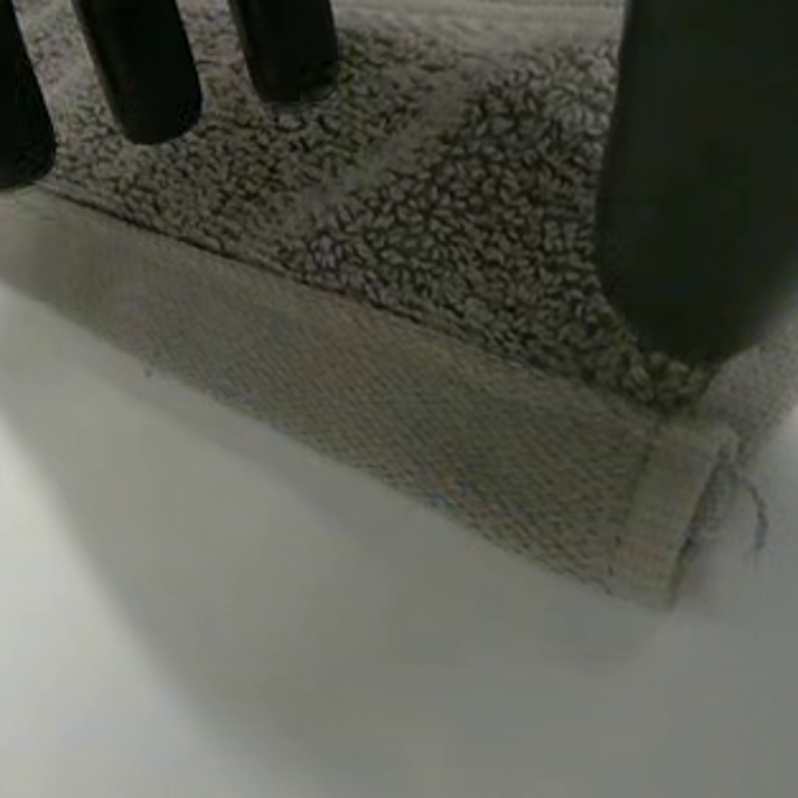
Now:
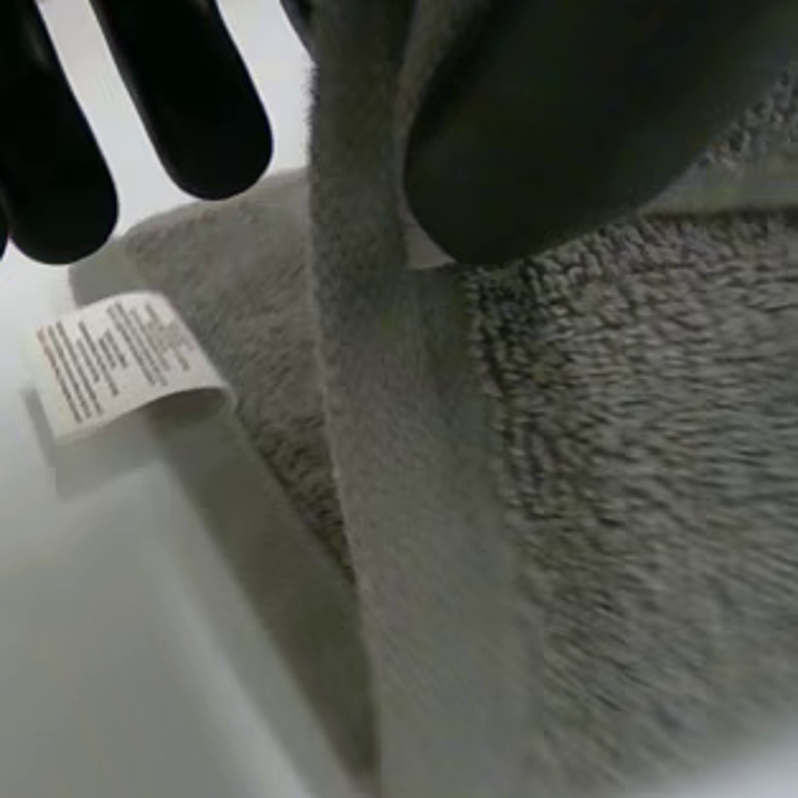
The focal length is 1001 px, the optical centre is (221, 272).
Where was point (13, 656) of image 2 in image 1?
out of view
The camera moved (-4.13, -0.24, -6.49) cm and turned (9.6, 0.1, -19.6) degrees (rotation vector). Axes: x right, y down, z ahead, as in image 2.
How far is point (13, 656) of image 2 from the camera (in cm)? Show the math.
Match in image 1: out of view, so can't triangulate
Depth by eye ≈ 19.1 cm
